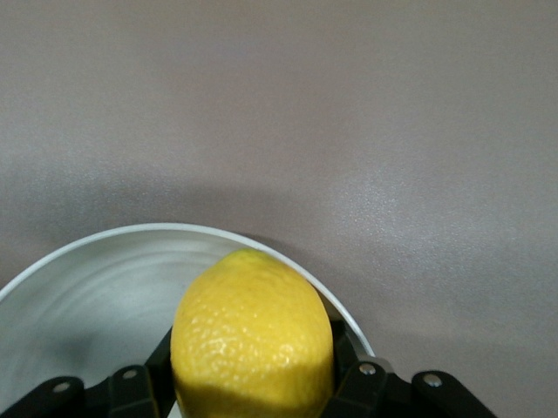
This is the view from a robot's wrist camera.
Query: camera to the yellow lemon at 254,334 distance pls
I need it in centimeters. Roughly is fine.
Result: 11 cm.
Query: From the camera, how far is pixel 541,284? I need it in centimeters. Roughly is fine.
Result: 18 cm.
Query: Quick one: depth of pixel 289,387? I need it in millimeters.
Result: 110 mm.
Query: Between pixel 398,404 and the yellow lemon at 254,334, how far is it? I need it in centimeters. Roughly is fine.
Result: 5 cm.
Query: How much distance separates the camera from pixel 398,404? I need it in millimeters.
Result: 101 mm.
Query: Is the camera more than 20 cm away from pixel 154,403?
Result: No.
